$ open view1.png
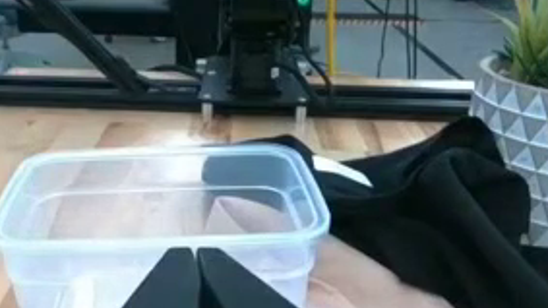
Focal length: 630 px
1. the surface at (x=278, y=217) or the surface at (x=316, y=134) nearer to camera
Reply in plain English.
The surface at (x=278, y=217), by the look of it.
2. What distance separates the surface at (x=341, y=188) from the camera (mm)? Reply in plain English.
The camera is 436 mm from the surface at (x=341, y=188).
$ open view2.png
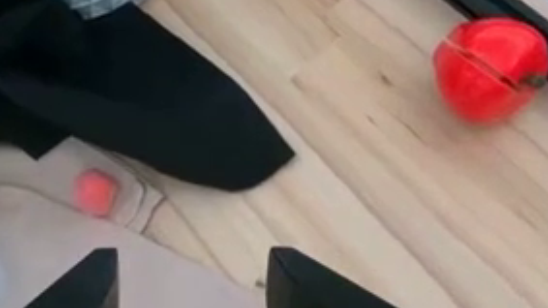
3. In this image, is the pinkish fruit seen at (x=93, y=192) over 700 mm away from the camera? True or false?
false
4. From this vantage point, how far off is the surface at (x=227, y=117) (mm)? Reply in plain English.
The camera is 436 mm from the surface at (x=227, y=117).
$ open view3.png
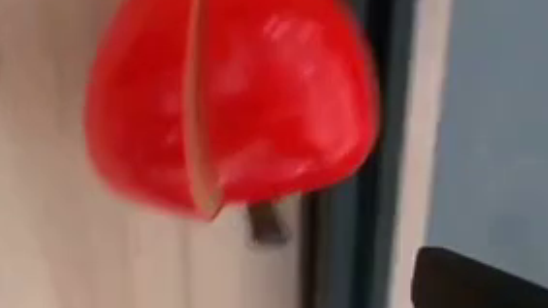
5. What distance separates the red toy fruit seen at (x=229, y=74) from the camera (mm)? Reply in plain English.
About 115 mm from the camera.
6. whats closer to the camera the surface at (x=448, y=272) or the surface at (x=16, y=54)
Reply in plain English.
Pretty sure it's the surface at (x=448, y=272).
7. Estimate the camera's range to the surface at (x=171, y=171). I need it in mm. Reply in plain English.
Around 118 mm.
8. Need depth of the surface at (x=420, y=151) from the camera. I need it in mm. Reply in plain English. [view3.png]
Estimated at 181 mm.
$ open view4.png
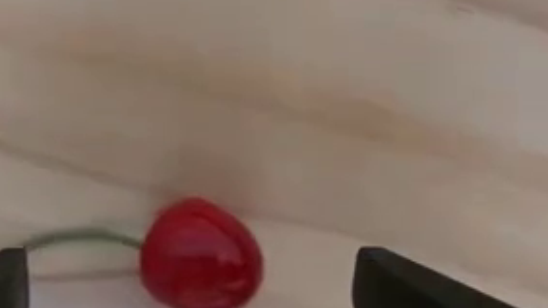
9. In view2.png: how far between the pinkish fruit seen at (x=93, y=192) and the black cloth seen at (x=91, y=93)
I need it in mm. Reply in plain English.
I'd say 69 mm.
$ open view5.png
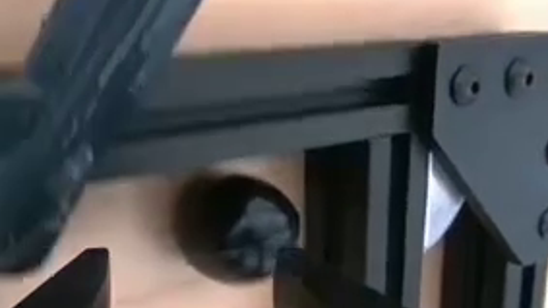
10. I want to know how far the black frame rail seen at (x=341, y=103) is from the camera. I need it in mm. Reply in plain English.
That's 143 mm.
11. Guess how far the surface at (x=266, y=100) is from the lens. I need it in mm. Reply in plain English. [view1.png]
734 mm.
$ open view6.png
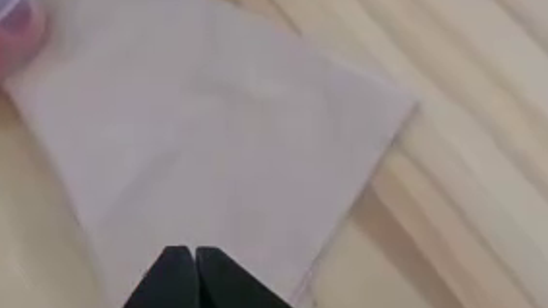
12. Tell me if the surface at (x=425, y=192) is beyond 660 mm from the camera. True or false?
false
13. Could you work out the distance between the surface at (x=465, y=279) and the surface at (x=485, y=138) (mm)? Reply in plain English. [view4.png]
It comes to 32 mm.
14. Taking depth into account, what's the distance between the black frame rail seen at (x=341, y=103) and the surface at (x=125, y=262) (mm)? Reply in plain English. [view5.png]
It comes to 59 mm.
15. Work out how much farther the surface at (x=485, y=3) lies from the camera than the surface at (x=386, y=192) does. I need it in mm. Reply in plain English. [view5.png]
Looks like 43 mm.
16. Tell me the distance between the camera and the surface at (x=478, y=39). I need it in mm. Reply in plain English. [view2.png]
Approximately 390 mm.
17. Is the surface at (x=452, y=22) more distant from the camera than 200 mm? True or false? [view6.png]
true
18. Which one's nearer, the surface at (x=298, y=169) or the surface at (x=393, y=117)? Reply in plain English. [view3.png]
The surface at (x=298, y=169) sits closer.
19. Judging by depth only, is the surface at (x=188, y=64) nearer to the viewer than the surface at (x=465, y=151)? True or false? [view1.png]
false
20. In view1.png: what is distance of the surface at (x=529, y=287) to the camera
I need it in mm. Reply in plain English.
Estimated at 367 mm.
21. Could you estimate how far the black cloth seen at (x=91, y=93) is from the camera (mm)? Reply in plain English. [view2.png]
The black cloth seen at (x=91, y=93) sits about 422 mm away.
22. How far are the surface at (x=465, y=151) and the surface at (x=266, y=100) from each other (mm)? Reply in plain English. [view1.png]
The distance is about 326 mm.
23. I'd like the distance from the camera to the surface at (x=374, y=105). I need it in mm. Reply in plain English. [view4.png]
Somewhere near 136 mm.
